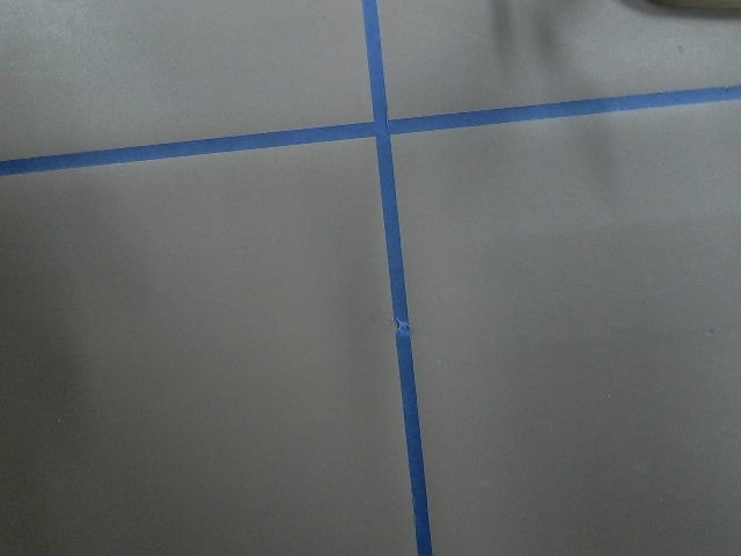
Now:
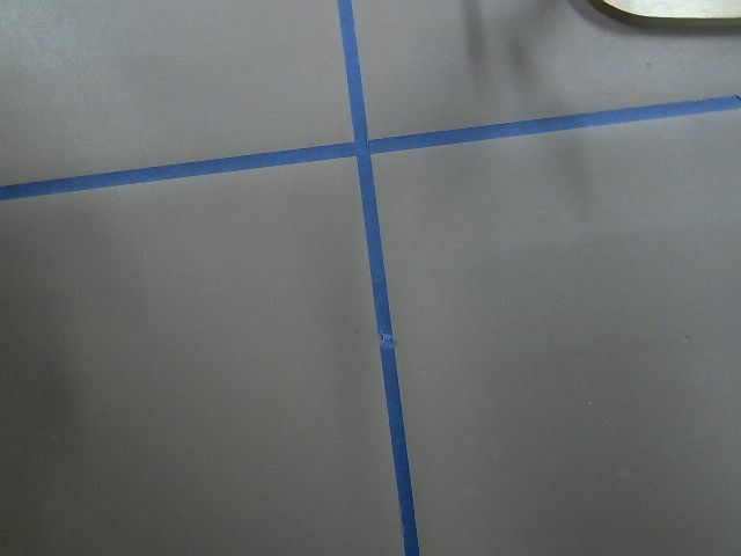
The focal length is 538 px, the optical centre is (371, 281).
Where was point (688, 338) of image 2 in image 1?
[712, 332]
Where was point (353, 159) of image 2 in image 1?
[372, 139]
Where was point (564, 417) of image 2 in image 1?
[583, 410]
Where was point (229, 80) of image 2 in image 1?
[245, 54]
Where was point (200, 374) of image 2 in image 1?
[210, 359]
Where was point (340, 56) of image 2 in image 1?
[361, 31]
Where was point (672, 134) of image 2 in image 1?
[702, 121]
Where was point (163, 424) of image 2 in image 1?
[172, 409]
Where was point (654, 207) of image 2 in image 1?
[682, 196]
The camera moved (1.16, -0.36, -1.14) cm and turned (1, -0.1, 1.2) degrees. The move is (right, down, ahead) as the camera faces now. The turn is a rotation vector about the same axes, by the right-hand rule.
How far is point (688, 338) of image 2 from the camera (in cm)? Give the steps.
Match in image 1: (712, 332)
Lens distortion: small
With the camera's turn undone = (712, 332) rotated by (-1, 0.1, -1.2) degrees = (715, 334)
Parallax in x = 715 − 688 = 27 px
Pixels from centre = 715 − 371 = 344 px
Depth = (focal length × move right − pixels from centre × move ahead) / parallax = (538 × 1.16 − 344 × (-1.14)) / 27 = (624.08 − (-392.16)) / 27 = 1016.24 / 27 = 37.6 cm
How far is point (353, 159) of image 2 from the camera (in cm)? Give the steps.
Match in image 1: (372, 139)
Lens distortion: small
With the camera's turn undone = (372, 139) rotated by (-1, 0.1, -1.2) degrees = (370, 149)
Parallax in x = 370 − 353 = 17 px
Pixels from centre = 370 − 371 = -1 px
Depth = (focal length × move right − pixels from centre × move ahead) / parallax = (538 × 1.16 − (-1) × (-1.14)) / 17 = (624.08 − 1.14) / 17 = 622.94 / 17 = 36.6 cm
